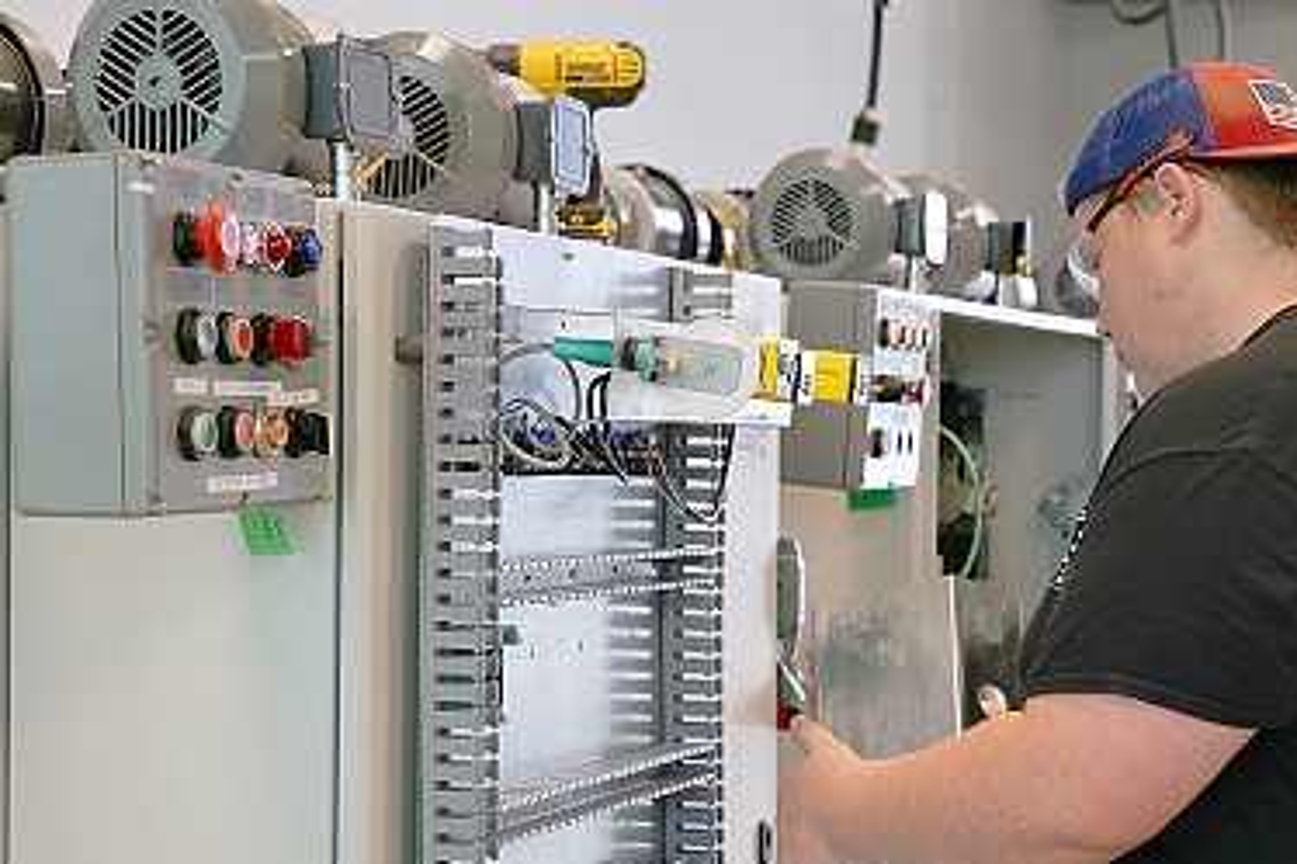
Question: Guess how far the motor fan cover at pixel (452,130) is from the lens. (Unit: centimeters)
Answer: around 262.0 cm

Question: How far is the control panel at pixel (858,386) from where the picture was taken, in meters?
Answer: around 3.138 m

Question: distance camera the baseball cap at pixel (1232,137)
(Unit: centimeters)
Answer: around 240.2 cm

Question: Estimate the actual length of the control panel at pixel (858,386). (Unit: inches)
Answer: around 8.4 in

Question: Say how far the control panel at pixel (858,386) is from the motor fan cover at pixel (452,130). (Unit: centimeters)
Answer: around 65.8 cm

